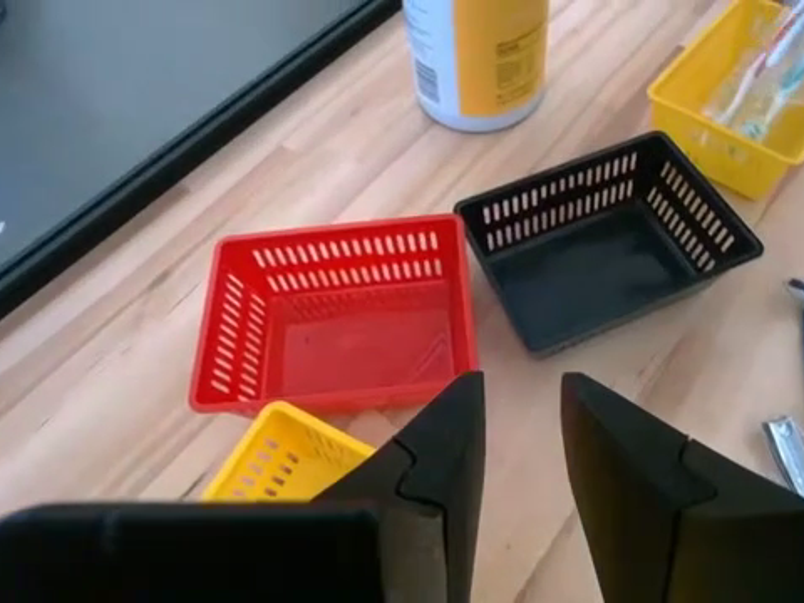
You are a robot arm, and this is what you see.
**Question:** How much should the hand move up or down, in its own frame, to line up with the yellow bin at (747, 164) in millimeters? Roughly is fine.
**Answer:** Shift 20 millimetres up to line up.

**Question:** Looking at the image, how far left or right of the fingertips is the yellow bin at (747, 164) in millimeters? Roughly is fine.
**Answer:** Something like 178 millimetres right.

